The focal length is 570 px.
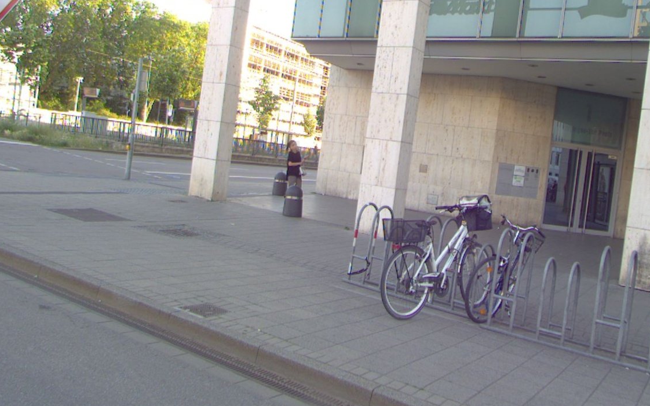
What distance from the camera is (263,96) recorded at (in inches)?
1916

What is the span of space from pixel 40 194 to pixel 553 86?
1355cm

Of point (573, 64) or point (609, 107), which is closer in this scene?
point (573, 64)

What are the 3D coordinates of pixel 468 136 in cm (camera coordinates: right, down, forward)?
(432, -190, 1678)

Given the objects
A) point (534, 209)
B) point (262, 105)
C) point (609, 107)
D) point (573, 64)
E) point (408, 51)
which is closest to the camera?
point (408, 51)

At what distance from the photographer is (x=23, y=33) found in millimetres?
30957

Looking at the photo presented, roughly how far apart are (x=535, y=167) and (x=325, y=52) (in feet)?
23.2

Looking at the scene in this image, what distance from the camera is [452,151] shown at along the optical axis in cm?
1704

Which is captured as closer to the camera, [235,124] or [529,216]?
[235,124]

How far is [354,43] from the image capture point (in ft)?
52.8

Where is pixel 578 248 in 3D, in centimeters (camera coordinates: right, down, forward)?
(605, 104, 1324)

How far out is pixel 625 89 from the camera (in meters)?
15.1

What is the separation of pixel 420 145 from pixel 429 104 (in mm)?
1260

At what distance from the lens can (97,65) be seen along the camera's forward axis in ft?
265

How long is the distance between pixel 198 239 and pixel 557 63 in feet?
30.3

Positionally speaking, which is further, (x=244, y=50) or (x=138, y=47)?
(x=138, y=47)

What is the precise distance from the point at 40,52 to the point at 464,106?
79.0ft

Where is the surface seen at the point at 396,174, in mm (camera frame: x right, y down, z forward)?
(1439, -547, 11278)

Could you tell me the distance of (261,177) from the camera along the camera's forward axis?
28127 millimetres

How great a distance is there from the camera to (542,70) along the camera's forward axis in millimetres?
14220

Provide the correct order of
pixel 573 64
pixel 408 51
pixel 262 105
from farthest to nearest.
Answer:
pixel 262 105 → pixel 573 64 → pixel 408 51

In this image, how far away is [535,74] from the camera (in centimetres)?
1479

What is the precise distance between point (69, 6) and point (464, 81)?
247ft
